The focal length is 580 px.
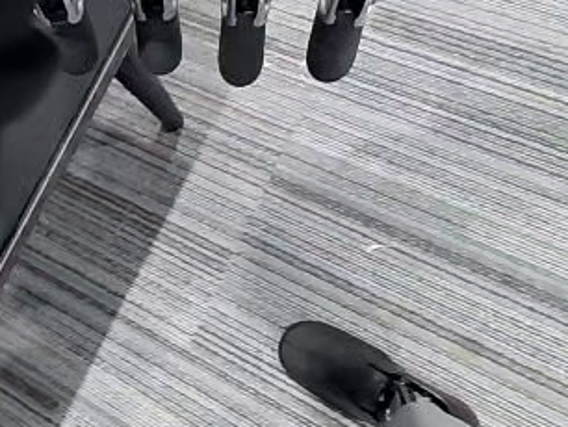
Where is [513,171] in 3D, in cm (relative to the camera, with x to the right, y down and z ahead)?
(21.3, -4.0, 59.5)

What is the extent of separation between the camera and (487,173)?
59.6 cm

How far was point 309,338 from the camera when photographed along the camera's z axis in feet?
1.846

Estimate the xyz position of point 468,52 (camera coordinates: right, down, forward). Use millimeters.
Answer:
(182, -162, 622)

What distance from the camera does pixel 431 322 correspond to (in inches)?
22.52

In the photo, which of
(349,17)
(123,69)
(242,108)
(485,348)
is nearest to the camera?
(349,17)

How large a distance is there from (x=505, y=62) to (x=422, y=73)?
0.078 meters

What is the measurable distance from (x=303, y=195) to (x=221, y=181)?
3.42 inches

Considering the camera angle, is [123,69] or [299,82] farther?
[299,82]

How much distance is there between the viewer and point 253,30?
180 millimetres

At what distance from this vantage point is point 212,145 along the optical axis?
2.050 ft

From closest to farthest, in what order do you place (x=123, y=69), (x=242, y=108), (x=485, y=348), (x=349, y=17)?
(x=349, y=17), (x=123, y=69), (x=485, y=348), (x=242, y=108)

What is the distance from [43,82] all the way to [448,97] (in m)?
0.583

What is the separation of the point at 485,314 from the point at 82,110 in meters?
0.400

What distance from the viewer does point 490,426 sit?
552mm

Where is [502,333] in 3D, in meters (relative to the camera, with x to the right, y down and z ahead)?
(0.192, 0.107, 0.566)

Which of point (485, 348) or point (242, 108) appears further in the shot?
point (242, 108)

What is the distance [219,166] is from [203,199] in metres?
0.040

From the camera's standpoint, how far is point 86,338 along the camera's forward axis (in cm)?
59.5

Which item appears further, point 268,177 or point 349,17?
point 268,177

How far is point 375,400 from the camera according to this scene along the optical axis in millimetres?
523

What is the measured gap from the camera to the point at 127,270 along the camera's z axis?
0.606 metres

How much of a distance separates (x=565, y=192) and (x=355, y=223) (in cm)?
18.9
